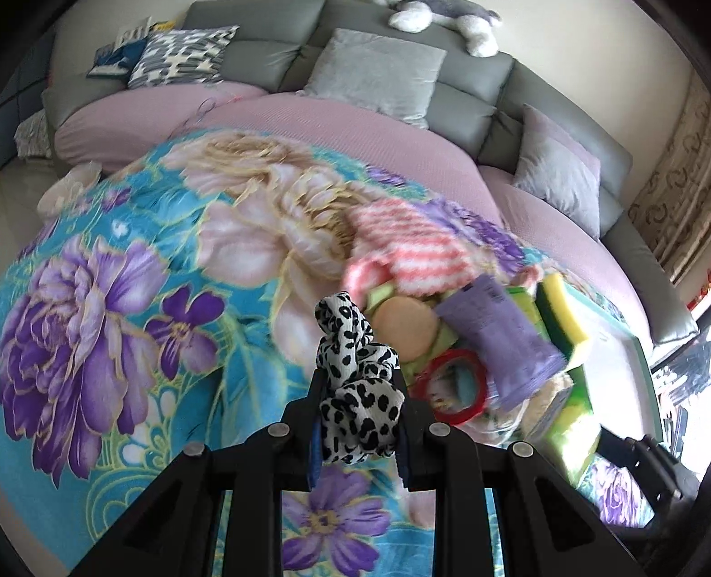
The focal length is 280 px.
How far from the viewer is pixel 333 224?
28.5 centimetres

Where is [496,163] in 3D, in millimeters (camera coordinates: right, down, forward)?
(519, -472, 868)

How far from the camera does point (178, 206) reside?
9.14 inches

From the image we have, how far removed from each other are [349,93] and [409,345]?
2.586ft

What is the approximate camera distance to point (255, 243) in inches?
9.27

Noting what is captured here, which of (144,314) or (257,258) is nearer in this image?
(144,314)

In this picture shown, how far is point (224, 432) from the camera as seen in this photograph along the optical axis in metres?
0.134

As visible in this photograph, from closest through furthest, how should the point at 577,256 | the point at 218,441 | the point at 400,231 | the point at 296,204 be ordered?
the point at 218,441
the point at 400,231
the point at 296,204
the point at 577,256

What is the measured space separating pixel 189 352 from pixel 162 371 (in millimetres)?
24

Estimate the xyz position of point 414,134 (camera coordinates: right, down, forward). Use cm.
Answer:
(15.4, -41.3, 64.8)

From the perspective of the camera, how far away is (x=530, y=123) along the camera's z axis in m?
0.709

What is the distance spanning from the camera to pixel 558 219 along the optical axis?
0.643 meters

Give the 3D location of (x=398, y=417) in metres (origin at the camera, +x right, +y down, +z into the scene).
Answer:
(0.015, 0.046, 0.091)

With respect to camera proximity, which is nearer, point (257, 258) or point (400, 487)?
point (400, 487)

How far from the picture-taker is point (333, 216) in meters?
0.294

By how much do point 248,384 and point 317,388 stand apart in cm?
8.0

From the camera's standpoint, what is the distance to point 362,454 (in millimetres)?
93

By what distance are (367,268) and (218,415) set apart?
5.92 inches

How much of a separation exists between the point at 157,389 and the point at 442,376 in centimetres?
20.7

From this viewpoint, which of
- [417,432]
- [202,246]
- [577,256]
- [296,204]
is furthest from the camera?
[577,256]

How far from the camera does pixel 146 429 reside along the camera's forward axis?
0.379 ft

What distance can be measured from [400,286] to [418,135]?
0.618m

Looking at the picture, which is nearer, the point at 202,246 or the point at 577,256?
the point at 202,246
